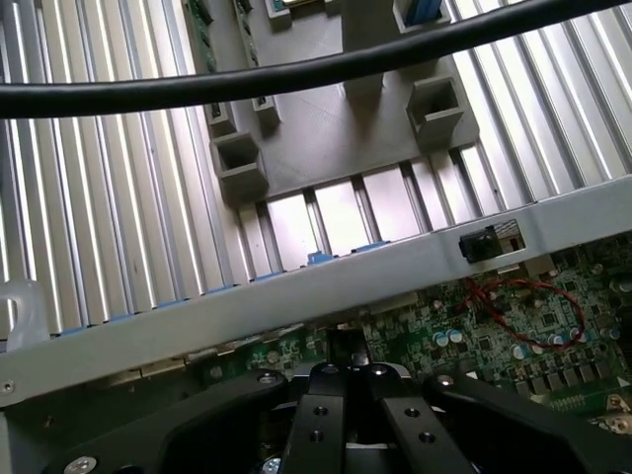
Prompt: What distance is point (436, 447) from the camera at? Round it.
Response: Approximately 3 in.

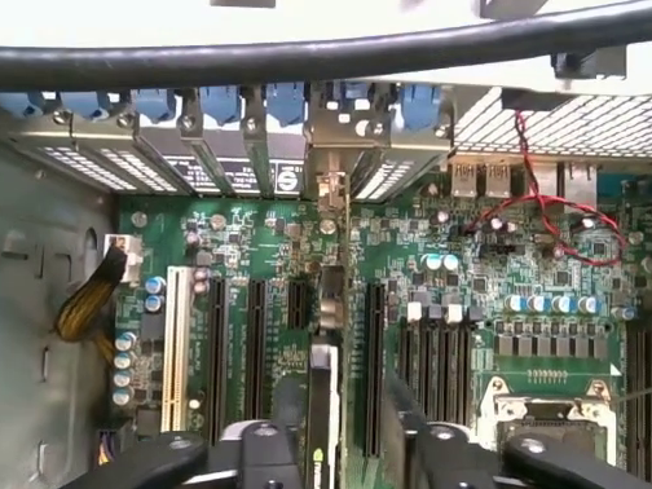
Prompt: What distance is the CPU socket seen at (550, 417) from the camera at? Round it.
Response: Approximately 11 in.

